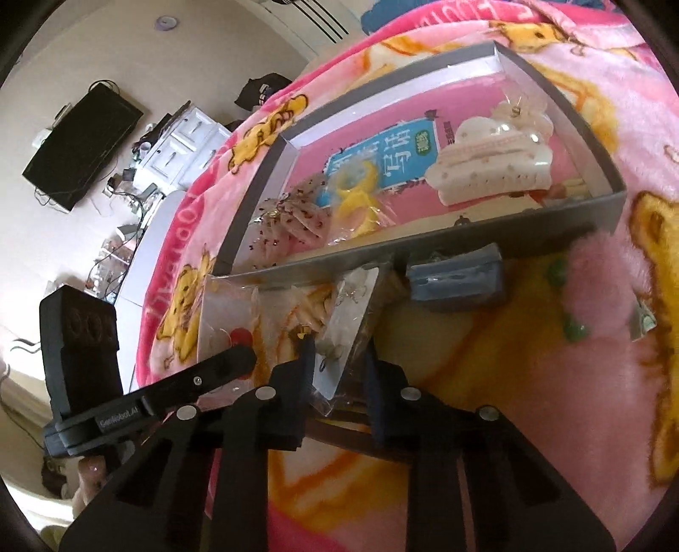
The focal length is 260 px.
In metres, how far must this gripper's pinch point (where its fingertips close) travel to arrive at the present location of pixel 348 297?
0.028

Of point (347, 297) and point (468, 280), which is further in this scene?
point (347, 297)

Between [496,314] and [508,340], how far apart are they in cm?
1.4

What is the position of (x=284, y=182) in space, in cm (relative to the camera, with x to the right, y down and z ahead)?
(-6.7, -12.2, 30.8)

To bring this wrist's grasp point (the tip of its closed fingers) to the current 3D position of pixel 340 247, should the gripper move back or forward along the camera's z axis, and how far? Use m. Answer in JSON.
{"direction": "forward", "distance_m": 0.052}

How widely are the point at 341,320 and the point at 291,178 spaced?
0.235m

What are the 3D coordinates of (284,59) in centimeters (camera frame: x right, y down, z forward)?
(-59.1, -244.7, 208.7)

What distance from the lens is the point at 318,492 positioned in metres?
0.108

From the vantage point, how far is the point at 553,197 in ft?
0.338

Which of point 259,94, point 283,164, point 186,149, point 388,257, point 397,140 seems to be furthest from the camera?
point 259,94

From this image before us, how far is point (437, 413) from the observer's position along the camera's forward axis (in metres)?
0.068

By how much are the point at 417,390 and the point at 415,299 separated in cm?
4.4

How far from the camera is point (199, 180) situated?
50.6 cm

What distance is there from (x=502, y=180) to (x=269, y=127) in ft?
1.667

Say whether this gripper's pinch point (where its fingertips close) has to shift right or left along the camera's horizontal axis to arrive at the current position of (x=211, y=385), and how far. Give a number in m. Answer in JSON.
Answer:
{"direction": "left", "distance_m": 0.073}

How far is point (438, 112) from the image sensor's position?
0.191 metres

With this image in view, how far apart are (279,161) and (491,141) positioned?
26.7cm

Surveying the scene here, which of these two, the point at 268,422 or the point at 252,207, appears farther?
the point at 252,207

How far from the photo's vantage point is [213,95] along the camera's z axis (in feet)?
5.053

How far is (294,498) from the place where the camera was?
0.113 meters

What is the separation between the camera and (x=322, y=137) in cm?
30.6

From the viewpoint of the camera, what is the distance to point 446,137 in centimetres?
16.8

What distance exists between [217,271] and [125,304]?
103.6cm

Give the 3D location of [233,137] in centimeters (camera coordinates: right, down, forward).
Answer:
(-25.9, -35.4, 54.3)

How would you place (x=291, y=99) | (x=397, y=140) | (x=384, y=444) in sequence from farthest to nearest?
1. (x=291, y=99)
2. (x=397, y=140)
3. (x=384, y=444)

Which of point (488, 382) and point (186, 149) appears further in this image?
point (186, 149)

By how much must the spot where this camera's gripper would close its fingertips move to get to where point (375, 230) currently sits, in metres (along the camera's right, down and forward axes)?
(0.024, -0.069, 0.040)
